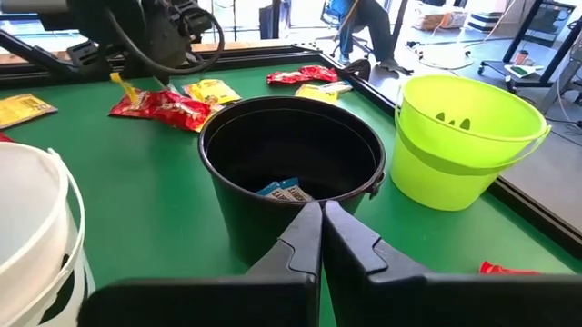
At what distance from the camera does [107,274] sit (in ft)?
0.82

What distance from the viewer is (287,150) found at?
319 millimetres

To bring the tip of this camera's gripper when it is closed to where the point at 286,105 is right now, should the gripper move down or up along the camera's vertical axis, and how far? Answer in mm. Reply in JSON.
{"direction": "up", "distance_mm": 76}

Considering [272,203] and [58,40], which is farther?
[58,40]

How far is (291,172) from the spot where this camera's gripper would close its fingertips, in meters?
0.22

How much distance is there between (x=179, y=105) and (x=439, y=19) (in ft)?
17.07

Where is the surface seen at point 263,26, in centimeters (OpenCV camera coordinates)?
(-33.8, -136.0, 291.8)

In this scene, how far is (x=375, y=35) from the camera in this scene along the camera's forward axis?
123.29 inches

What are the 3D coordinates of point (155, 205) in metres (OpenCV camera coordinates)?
(-0.152, 0.045, 0.316)

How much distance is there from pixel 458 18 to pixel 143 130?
551.6cm

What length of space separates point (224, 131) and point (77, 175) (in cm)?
20.8

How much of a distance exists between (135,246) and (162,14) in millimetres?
258

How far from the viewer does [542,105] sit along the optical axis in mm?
2701

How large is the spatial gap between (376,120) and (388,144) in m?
0.07

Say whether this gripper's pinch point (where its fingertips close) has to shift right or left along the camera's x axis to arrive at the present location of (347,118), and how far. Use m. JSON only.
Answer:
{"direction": "right", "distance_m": 0.037}

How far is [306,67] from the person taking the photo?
2.064ft

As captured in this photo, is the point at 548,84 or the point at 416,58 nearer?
the point at 548,84

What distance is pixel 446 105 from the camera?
1.284ft

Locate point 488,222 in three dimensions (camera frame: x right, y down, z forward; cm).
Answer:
(22.2, 6.9, 34.0)

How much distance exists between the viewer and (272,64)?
0.66 metres

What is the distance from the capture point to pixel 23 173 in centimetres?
20.2

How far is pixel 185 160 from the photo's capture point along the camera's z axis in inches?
14.92

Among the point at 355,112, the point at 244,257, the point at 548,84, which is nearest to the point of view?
the point at 244,257

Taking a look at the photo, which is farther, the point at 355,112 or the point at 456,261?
the point at 355,112

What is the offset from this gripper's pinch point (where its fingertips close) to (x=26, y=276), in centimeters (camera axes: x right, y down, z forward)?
(-14.6, 3.8, 3.8)

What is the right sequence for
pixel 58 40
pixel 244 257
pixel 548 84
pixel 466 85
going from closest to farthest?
pixel 244 257, pixel 466 85, pixel 58 40, pixel 548 84

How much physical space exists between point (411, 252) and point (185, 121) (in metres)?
0.33
